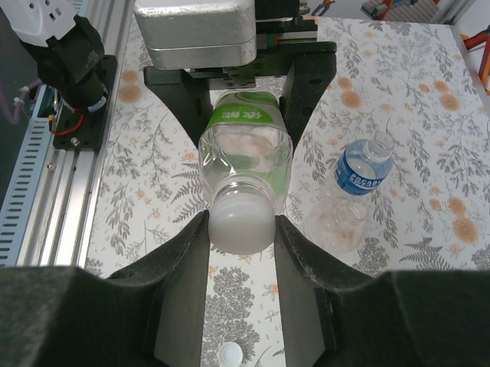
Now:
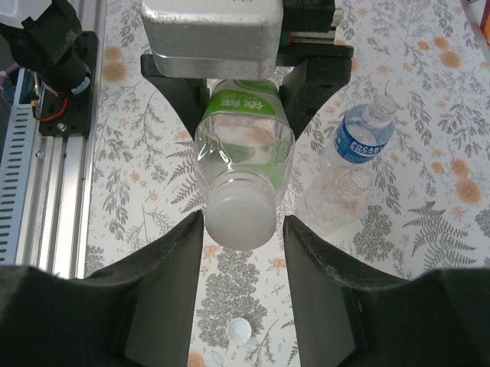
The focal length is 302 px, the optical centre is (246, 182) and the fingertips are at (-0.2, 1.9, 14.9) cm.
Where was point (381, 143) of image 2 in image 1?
[380, 177]
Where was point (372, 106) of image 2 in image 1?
[371, 142]
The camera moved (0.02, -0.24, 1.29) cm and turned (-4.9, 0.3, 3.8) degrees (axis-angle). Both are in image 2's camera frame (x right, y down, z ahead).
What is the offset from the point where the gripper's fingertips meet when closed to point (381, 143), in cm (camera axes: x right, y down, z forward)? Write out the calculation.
Match in image 1: (380, 177)
Lens distortion: small
Without the rotation = (380, 177) rotated by (4.9, -0.3, -3.8) degrees = (377, 142)
Shift in x = 377 - 381 = -4 px, too small to triangulate
Estimated depth ≈ 35.2 cm
Right of the camera ≈ 15.9 cm
Down from the camera ≈ -4.6 cm
Offset = (right, down, depth) - fingertips = (15.9, -4.6, 35.2) - (-0.2, 1.9, 14.9) = (16.1, -6.5, 20.3) cm
Is that point where the fingertips would close? no
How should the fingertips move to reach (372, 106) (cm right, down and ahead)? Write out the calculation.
Match in image 1: (371, 142)
Lens distortion: small
Without the rotation = (371, 142) rotated by (4.9, -0.3, -3.8) degrees = (367, 107)
Shift in x = 367 - 372 = -5 px, too small to triangulate
Estimated depth ≈ 33.2 cm
Right of the camera ≈ 14.0 cm
Down from the camera ≈ -8.4 cm
Offset = (right, down, depth) - fingertips = (14.0, -8.4, 33.2) - (-0.2, 1.9, 14.9) = (14.2, -10.3, 18.3) cm
Is that point where the fingertips would close? no
